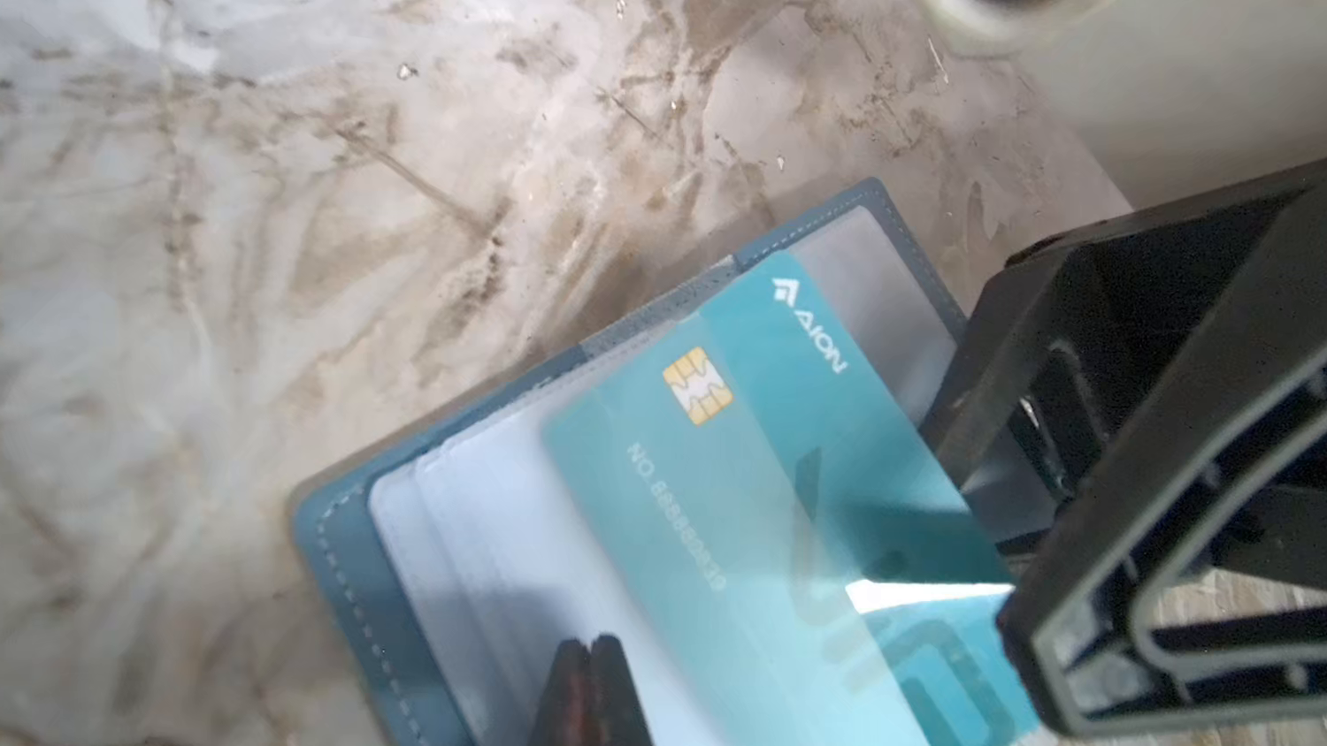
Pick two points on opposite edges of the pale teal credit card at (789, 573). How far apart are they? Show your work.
Physical span ≈ 5.4 cm
Edges: (670, 653), (942, 472)
Apparent span = √((942 − 670)² + (653 − 472)²) = 327 px
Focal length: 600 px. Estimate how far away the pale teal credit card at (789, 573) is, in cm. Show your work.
Distance from the camera = focal length × physical span ÷ apparent span = 600 × 5.4 ÷ 327 = 9.9 cm
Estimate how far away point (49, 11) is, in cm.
9.6
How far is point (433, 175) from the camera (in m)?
0.119
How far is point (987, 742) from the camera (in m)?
0.097
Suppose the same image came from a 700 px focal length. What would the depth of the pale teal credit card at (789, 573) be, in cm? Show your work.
Distance from the camera = focal length × physical span ÷ apparent span = 700 × 5.4 ÷ 327 = 11.6 cm
